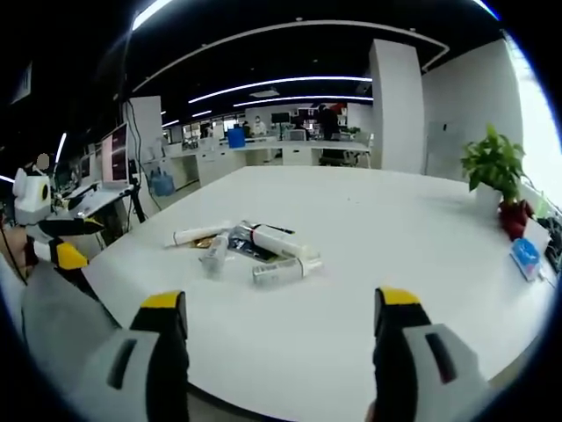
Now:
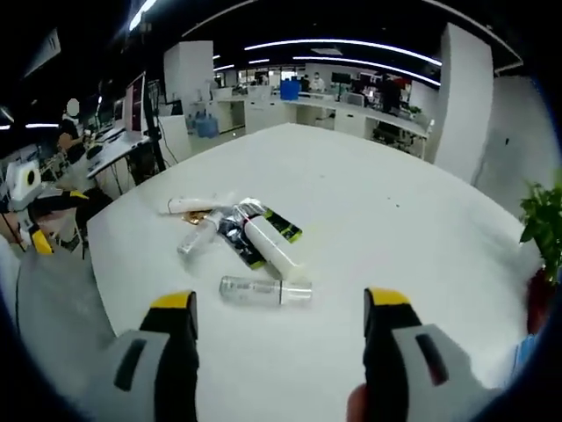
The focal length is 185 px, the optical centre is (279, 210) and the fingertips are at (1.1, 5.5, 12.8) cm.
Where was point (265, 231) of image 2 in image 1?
[270, 234]
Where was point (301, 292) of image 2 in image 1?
[314, 261]
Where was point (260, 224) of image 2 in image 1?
[264, 230]
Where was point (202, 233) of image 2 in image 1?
[218, 248]
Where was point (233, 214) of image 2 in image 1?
[236, 232]
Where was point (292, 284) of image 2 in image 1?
[307, 258]
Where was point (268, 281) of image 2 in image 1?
[289, 261]
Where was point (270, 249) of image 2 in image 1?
[280, 241]
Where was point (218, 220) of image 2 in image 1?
[227, 237]
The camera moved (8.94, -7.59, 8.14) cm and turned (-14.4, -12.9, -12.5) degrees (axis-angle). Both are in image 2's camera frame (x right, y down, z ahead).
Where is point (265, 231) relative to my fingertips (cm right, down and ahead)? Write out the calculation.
Same point in image 1: (270, 234)
Lens distortion: small
Without the rotation = (270, 234) rotated by (14.4, 12.9, 12.5) degrees = (312, 190)
Shift in x = 312 - 265 = 47 px
Pixels from centre = 312 - 279 = 33 px
Depth = (focal length × move right - pixels from centre × move ahead) / shift = (185 × 8.94 - 33 × 8.14) / 47 = (1653.9 - 268.62) / 47 = 1385.28 / 47 = 29.5 cm
Right of the camera ≈ -2.2 cm
Down from the camera ≈ 3.5 cm
From the fingertips = (right, down, depth) - fingertips = (-2.2, 3.5, 29.5) - (1.1, 5.5, 12.8) = (-3.3, -2.0, 16.7) cm
Would closing now pinch that exact spot? no
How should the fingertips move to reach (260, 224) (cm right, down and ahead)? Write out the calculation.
Same point in image 1: (264, 230)
Lens distortion: small
Without the rotation = (264, 230) rotated by (14.4, 12.9, 12.5) degrees = (307, 184)
Shift in x = 307 - 260 = 47 px
Pixels from centre = 307 - 279 = 28 px
Depth = (focal length × move right - pixels from centre × move ahead) / shift = (185 × 8.94 - 28 × 8.14) / 47 = (1653.9 - 227.92) / 47 = 1425.98 / 47 = 30.3 cm
Right of the camera = (x - centre x) × depth / focal length = (260 - 279) × 30.3 / 185 = -3.1 cm
Down from the camera = (y - centre y) × depth / focal length = (224 - 210) × 30.3 / 185 = 2.3 cm
From the fingertips = (right, down, depth) - fingertips = (-3.1, 2.3, 30.3) - (1.1, 5.5, 12.8) = (-4.2, -3.2, 17.5) cm
Would closing now pinch that exact spot? no
